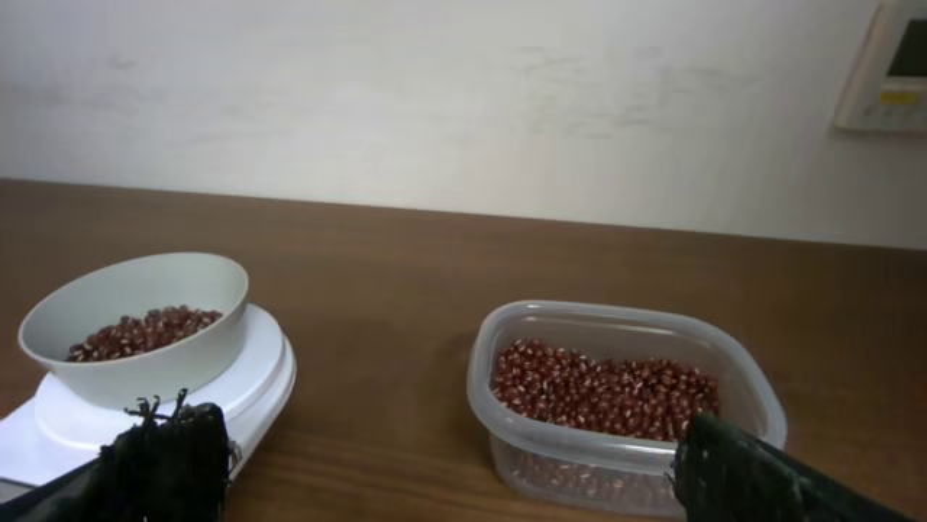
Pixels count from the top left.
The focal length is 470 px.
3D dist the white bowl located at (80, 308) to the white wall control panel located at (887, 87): 75 cm
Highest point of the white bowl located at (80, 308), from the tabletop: 8 cm
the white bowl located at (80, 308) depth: 30 cm
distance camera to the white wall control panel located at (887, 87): 49 cm
